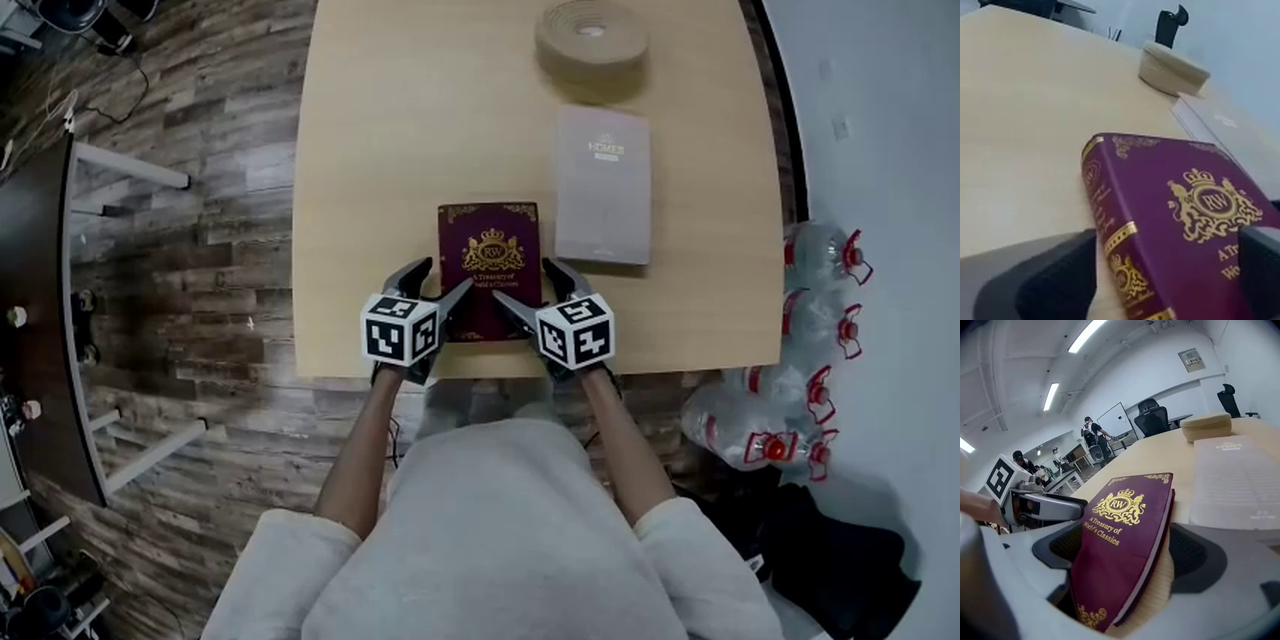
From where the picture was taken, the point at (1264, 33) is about 129.8 centimeters away.
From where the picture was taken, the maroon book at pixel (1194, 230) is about 12.3 centimeters away.
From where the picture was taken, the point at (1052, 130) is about 22.5 centimeters away.
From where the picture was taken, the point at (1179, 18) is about 164.9 centimeters away.
